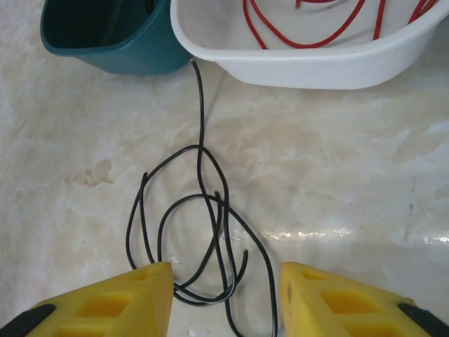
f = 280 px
Prompt: in the photo, which way should the gripper shift sideways to get out of the way of the white tray near <211, 28>?
Response: right

Prompt: Determine whether the gripper lies to the right or left of the teal bin near <89, 34> in image coordinates.
Response: right

Prompt: Is the gripper's fingertip position short of the white tray near <211, 28> after moving 8 cm forward?
Response: yes

Prompt: Is the gripper's fingertip position short of the teal bin near <89, 34> after moving 20 cm forward?
Response: yes

